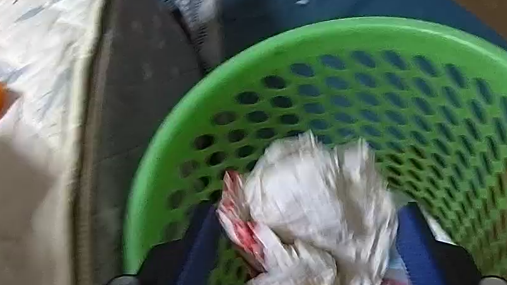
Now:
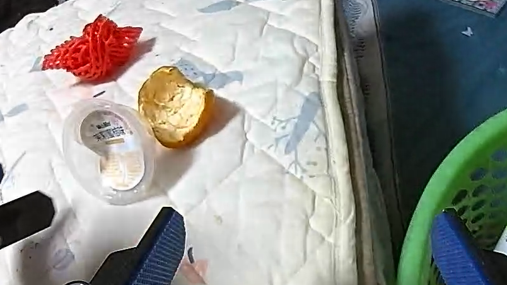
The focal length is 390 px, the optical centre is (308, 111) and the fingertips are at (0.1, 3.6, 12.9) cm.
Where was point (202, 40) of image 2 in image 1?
[10, 45]
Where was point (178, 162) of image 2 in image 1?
out of view
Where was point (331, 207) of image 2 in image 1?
[60, 156]
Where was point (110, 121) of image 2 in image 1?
out of view
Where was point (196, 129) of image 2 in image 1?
out of view
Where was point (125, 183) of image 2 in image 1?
out of view
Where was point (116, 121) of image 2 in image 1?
out of view
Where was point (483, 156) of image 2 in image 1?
[222, 99]
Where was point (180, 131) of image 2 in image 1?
out of view
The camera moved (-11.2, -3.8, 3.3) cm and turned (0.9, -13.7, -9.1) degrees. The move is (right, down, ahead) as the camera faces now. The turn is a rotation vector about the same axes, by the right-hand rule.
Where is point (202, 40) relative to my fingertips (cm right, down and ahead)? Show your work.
In image 1: (10, 45)
Lens distortion: too large to triangulate
Depth ~ 33.9 cm
Right of the camera ~ -9.6 cm
Down from the camera ~ -6.4 cm
Offset = (right, down, depth) - fingertips = (-9.6, -6.4, 33.9) - (0.1, 3.6, 12.9) = (-9.7, -10.0, 21.0) cm
If I closed now, would that point be between the fingertips? no
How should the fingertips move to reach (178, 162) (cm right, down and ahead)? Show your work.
In image 1: out of view, so can't triangulate
Depth ~ 24.2 cm
Right of the camera ~ -8.5 cm
Down from the camera ~ 3.3 cm
Offset = (right, down, depth) - fingertips = (-8.5, 3.3, 24.2) - (0.1, 3.6, 12.9) = (-8.6, -0.3, 11.3) cm
If I closed now, would that point be between the fingertips? no
